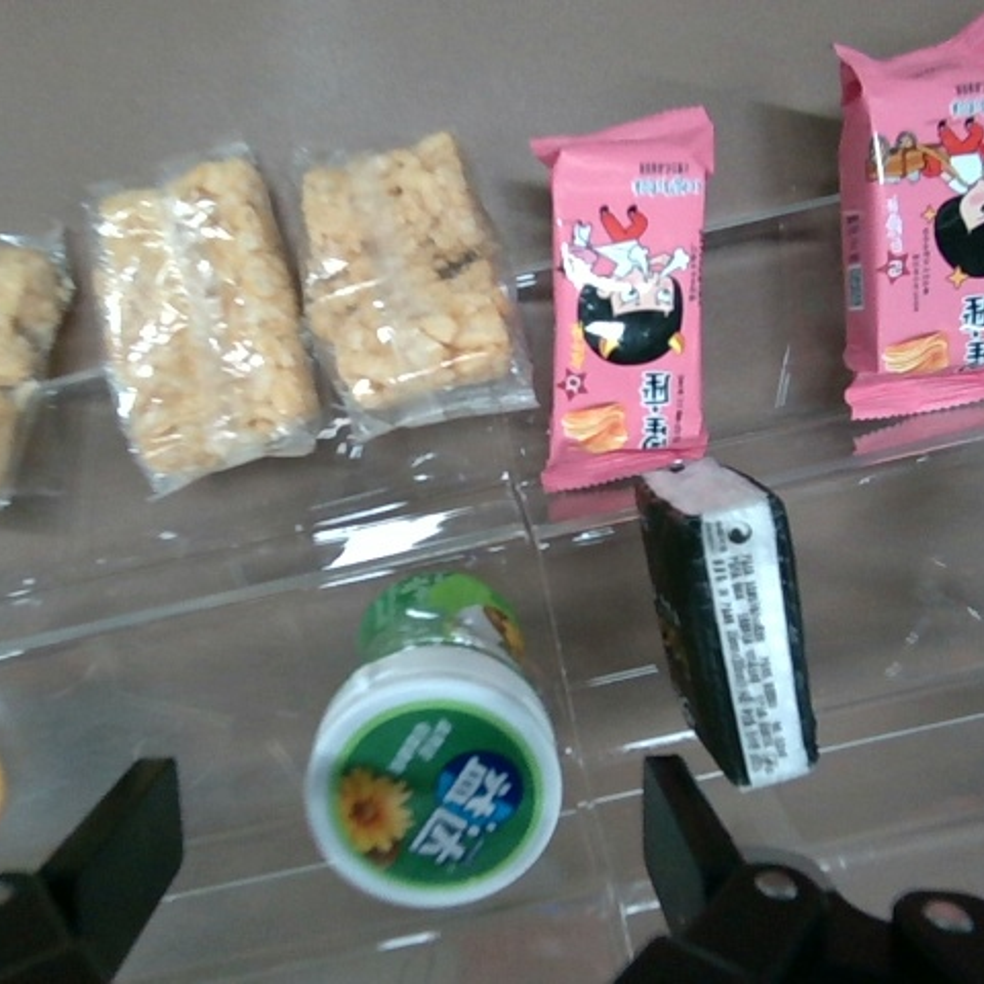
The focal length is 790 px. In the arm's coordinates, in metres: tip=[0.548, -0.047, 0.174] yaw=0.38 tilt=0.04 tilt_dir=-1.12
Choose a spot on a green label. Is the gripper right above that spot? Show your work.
Green label: at (433, 788)
Where the gripper would land: (421, 742)
Error right in the image ~ 0.002 m
Error up in the image ~ -0.012 m
Image right, in the arm's axes = (cos(yaw), sin(yaw)) = (cos(0.38), sin(0.38)) = (0.929, 0.371)
Image up, in the arm's axes = (-sin(yaw), cos(yaw)) = (-0.371, 0.929)
Move = error right * image right + error up * image up = 0.002 * (0.929, 0.371) + (-0.012) * (-0.371, 0.929) = (0.006, -0.010) m
New position = tip + move = (0.548, -0.047) + (0.006, -0.010) = (0.554, -0.057) m
Length of the move = sqrt(0.006**2 + (-0.010)**2) = 0.012 m
Lined up (within 0.02 m)? 0.012 < 0.02, so yes
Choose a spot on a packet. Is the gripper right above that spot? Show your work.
Packet: at (931, 154)
Where the gripper would land: (421, 742)
Error right in the image ~ 0.157 m
Error up in the image ~ 0.139 m
Image right, in the arm's axes = (cos(yaw), sin(yaw)) = (cos(0.38), sin(0.38)) = (0.929, 0.371)
Image up, in the arm's axes = (-sin(yaw), cos(yaw)) = (-0.371, 0.929)
Move = error right * image right + error up * image up = 0.157 * (0.929, 0.371) + 0.139 * (-0.371, 0.929) = (0.094, 0.187) m
New position = tip + move = (0.548, -0.047) + (0.094, 0.187) = (0.642, 0.140) m
Length of the move = sqrt(0.094**2 + 0.187**2) = 0.209 m
Lined up (within 0.02 m)? 0.209 >= 0.02, so no
